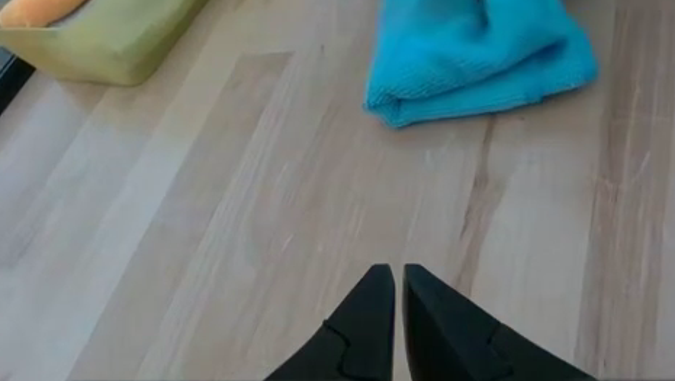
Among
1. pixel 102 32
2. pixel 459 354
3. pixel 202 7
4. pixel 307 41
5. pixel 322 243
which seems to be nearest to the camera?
pixel 459 354

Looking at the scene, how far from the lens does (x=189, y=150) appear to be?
1.017 feet

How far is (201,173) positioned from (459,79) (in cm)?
16.6

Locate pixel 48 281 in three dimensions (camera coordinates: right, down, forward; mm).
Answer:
(-183, 58, 301)

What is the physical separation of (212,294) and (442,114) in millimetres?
143

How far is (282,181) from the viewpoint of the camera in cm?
25.7

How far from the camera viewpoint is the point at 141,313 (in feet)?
0.82

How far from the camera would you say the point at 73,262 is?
300 millimetres

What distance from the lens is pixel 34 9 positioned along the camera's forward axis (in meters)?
0.41

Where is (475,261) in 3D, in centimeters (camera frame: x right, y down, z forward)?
(5.5, 2.8, 18.4)

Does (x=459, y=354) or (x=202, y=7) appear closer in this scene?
(x=459, y=354)

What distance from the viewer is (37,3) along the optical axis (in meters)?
0.41

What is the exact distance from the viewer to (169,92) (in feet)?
1.18

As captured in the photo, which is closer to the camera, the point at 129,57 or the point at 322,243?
the point at 322,243

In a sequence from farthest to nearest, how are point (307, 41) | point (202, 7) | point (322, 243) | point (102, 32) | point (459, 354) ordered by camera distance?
1. point (202, 7)
2. point (102, 32)
3. point (307, 41)
4. point (322, 243)
5. point (459, 354)

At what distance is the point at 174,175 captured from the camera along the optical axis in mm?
303

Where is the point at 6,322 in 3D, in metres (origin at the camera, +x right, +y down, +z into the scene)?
(-0.207, 0.083, 0.297)

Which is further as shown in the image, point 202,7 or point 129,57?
point 202,7

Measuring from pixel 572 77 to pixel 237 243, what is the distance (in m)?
0.18

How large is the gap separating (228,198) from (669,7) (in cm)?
23.7

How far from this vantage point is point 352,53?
0.29 meters

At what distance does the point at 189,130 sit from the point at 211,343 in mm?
158

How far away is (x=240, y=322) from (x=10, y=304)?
0.614ft
